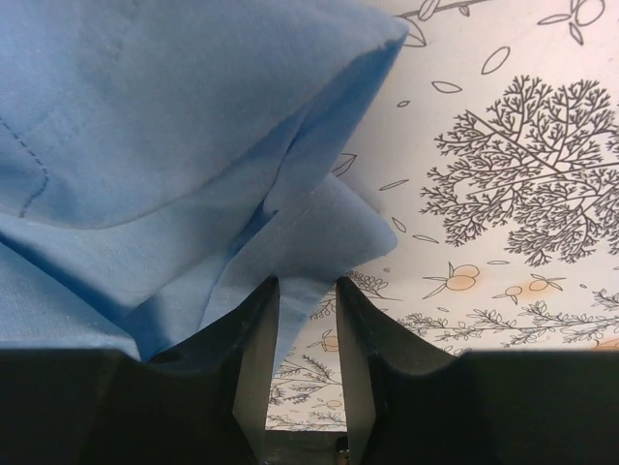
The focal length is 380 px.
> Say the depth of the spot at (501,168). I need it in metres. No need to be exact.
~0.11 metres.
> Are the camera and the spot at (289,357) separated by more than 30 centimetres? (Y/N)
N.
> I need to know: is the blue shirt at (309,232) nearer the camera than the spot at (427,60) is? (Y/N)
N.
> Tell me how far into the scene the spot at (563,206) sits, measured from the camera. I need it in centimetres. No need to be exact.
~12 centimetres.
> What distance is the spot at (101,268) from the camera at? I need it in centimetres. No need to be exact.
~13 centimetres.
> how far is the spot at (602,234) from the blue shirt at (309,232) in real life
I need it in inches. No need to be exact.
~4 inches.
